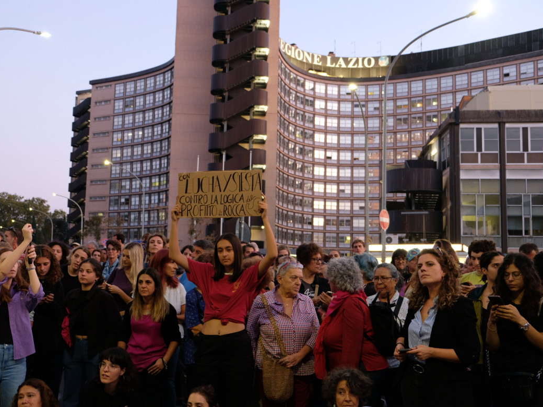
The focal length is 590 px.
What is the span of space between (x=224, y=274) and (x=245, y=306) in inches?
16.8

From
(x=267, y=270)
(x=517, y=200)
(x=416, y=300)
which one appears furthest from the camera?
(x=517, y=200)

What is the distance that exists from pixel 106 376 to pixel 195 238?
63559mm

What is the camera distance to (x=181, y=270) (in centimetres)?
970

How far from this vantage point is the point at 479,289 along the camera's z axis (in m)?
6.88

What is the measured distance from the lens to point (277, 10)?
74256mm

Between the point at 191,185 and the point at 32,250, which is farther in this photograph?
the point at 191,185

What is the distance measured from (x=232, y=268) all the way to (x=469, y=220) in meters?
37.7

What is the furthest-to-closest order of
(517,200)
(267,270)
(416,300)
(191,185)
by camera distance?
(517,200) > (191,185) > (267,270) > (416,300)

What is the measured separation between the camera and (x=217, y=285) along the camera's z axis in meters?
6.58

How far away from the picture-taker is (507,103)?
42.8 m

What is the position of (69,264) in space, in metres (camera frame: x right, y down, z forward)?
(-3.19, 0.96, 9.32)

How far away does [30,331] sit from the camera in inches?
266

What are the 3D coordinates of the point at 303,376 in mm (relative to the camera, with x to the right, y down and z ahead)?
(366, 2006, 6850)

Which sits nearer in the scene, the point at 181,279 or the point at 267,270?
the point at 267,270

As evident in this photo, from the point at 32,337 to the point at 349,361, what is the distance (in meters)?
3.58

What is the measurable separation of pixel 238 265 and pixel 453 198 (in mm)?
37346

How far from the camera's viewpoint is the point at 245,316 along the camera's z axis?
6.61 m

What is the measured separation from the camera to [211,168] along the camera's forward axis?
228 ft

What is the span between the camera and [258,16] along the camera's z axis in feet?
220

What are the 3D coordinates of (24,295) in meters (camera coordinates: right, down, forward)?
(-2.83, 1.06, 6.76)

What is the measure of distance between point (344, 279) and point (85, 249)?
4.51m

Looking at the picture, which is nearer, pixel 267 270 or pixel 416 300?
pixel 416 300
